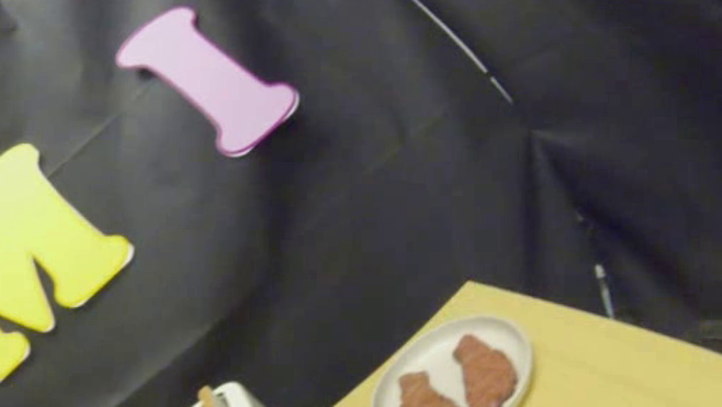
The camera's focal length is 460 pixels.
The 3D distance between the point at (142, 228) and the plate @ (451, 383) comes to 50.9 centimeters.
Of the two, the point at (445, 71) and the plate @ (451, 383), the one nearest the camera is the plate @ (451, 383).
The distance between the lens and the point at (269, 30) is 74.8 centimeters.
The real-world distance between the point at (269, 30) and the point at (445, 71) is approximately 33.4 centimeters.
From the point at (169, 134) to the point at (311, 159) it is 22.9 centimeters.
